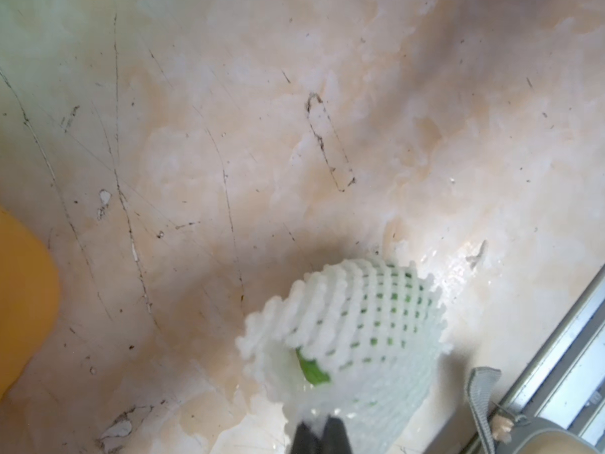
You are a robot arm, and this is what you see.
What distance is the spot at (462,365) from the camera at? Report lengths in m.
About 0.194 metres

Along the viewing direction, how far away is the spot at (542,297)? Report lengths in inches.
About 7.9 inches

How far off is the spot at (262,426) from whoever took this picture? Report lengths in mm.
About 184 millimetres

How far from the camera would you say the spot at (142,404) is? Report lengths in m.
About 0.182 metres

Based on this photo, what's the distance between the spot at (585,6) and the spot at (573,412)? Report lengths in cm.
About 24.6 centimetres

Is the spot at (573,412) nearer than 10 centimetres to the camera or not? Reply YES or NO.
NO

